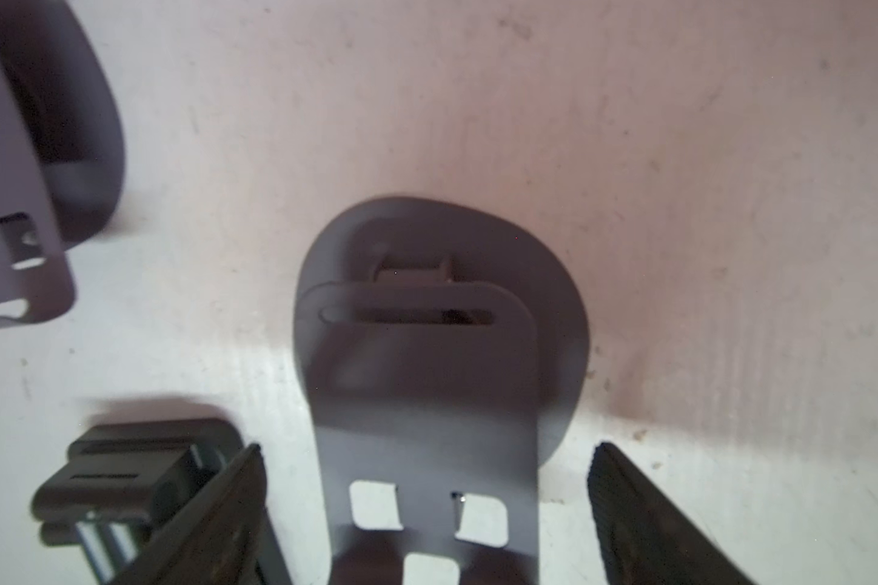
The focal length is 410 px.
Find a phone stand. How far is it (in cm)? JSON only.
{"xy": [418, 377], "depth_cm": 10.0}
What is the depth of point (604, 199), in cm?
9.8
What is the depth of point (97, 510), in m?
0.124
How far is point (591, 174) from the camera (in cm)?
9.7
